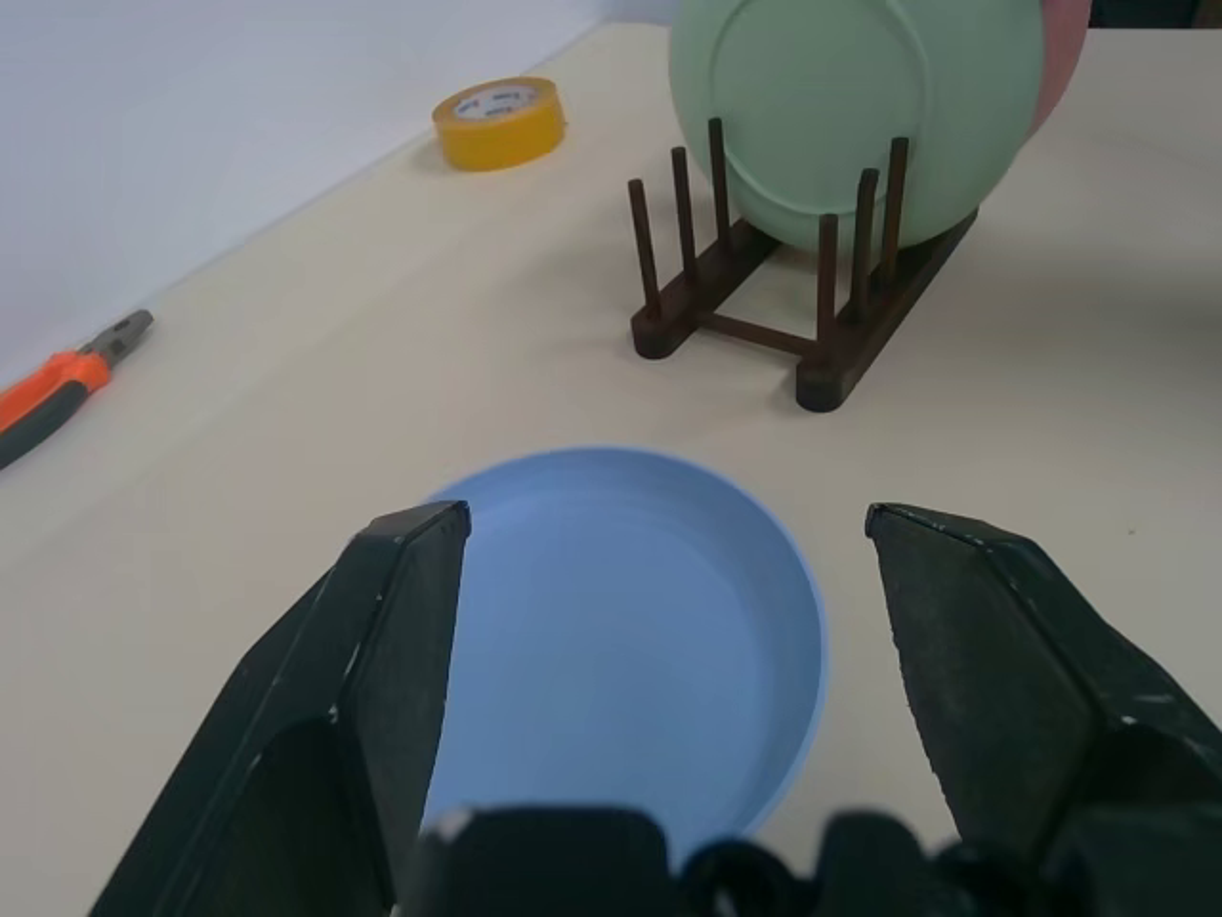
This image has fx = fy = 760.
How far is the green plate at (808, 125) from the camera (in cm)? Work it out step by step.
Actual size ~ 16.7 cm
Edge pixels: (680, 125), (1030, 125)
Apparent size = 1030 - 680 = 350 px
Depth = focal length * actual size / apparent size = 760 * 16.7 / 350 = 36.3 cm
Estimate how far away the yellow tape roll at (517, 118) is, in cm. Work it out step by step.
Actual size ~ 10.1 cm
Edge pixels: (441, 140), (561, 107)
Apparent size = sqrt((561 - 441)**2 + (140 - 107)**2) = 124 px
Depth = focal length * actual size / apparent size = 760 * 10.1 / 124 = 61.9 cm
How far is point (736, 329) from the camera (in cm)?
39.2
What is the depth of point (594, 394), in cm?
38.4
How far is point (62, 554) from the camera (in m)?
0.366
